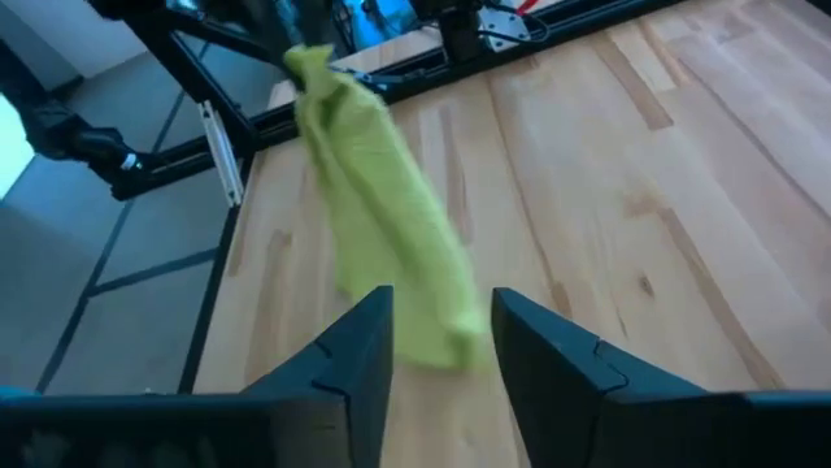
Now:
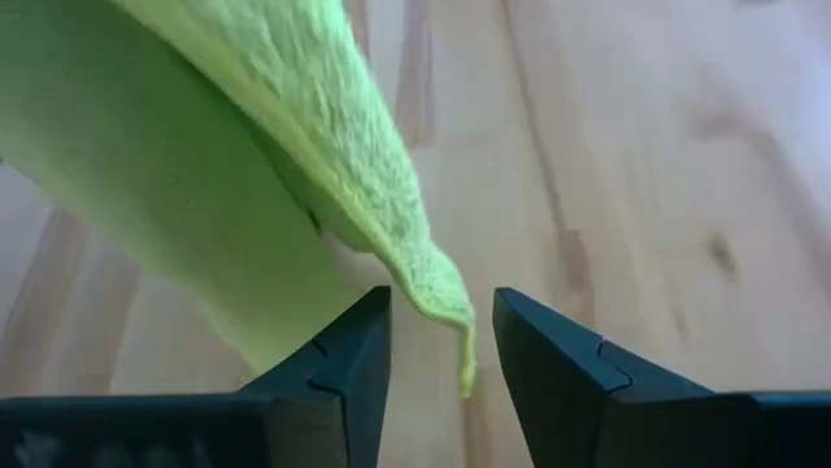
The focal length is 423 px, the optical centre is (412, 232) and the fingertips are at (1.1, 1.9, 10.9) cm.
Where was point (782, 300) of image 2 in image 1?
[682, 309]
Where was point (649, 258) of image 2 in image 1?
[604, 292]
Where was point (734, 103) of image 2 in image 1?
[652, 192]
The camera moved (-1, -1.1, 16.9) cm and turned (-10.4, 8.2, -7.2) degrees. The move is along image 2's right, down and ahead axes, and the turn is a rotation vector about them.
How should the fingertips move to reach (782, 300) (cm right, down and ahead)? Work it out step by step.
Same point in image 1: (682, 309)
Lens distortion: small
Corrected for the turn = (682, 309) rotated by (10.4, -8.2, 7.2) degrees = (593, 255)
Disparity in x = 593 - 782 = -189 px
Pixels from centre = 593 - 412 = 181 px
Depth = (focal length * move right - pixels from centre * move ahead) / disparity = (423 * (-1) - 181 * 16.9) / (-189) = (-423 - 3058.9) / (-189) = -3481.9 / (-189) = 18.4 cm
Right of the camera ~ 16.3 cm
Down from the camera ~ 3.0 cm
Offset = (right, down, depth) - fingertips = (16.3, 3.0, 18.4) - (1.1, 1.9, 10.9) = (15.2, 1.1, 7.5) cm
Would closing now pinch that exact spot? no
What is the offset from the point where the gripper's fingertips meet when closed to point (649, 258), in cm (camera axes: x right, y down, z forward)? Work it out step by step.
Same point in image 1: (604, 292)
Lens distortion: small
Corrected for the turn = (604, 292) rotated by (10.4, -8.2, 7.2) degrees = (529, 232)
Disparity in x = 529 - 649 = -120 px
Pixels from centre = 529 - 412 = 117 px
Depth = (focal length * move right - pixels from centre * move ahead) / disparity = (423 * (-1) - 117 * 16.9) / (-120) = (-423 - 1977.3) / (-120) = -2400.3 / (-120) = 20.0 cm
Right of the camera = (x - centre x) * depth / focal length = (649 - 412) * 20.0 / 423 = 11.2 cm
Down from the camera = (y - centre y) * depth / focal length = (258 - 232) * 20.0 / 423 = 1.2 cm
Offset = (right, down, depth) - fingertips = (11.2, 1.2, 20.0) - (1.1, 1.9, 10.9) = (10.1, -0.7, 9.1) cm
Would closing now pinch that exact spot? no
